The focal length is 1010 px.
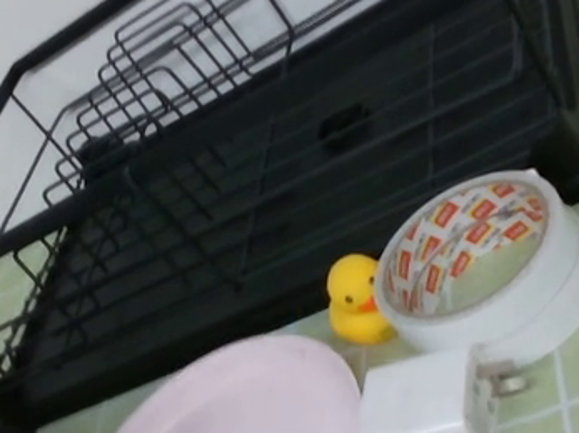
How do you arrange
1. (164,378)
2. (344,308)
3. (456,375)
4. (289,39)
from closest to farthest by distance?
(456,375) → (344,308) → (164,378) → (289,39)

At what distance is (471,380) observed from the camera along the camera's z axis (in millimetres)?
401

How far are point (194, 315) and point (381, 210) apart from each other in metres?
0.128

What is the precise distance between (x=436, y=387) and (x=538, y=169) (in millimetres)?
132

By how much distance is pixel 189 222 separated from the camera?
655mm

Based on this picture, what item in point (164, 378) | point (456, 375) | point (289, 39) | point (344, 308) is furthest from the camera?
point (289, 39)

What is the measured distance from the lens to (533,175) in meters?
0.457

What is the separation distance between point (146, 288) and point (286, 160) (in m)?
0.117

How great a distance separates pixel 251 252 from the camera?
57.3 cm

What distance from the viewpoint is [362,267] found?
48.3 cm

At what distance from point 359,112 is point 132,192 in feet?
0.558

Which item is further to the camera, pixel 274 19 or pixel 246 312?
pixel 274 19

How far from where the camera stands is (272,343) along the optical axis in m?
0.519

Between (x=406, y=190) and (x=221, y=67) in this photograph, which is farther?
(x=221, y=67)

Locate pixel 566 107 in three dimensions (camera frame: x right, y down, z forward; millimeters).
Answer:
(128, -50, 484)

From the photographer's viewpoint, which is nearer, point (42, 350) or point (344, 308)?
point (344, 308)

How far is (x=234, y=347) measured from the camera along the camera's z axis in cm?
53.7

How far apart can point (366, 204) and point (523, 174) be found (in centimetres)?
10.1

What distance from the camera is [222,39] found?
0.772 m

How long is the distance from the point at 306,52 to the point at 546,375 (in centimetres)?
38.3

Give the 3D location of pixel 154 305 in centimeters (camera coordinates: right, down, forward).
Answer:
(-8.2, 5.4, 60.7)

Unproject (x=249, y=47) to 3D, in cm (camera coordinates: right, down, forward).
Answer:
(-3.1, -12.8, 77.9)

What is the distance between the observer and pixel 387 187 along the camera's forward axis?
539 mm
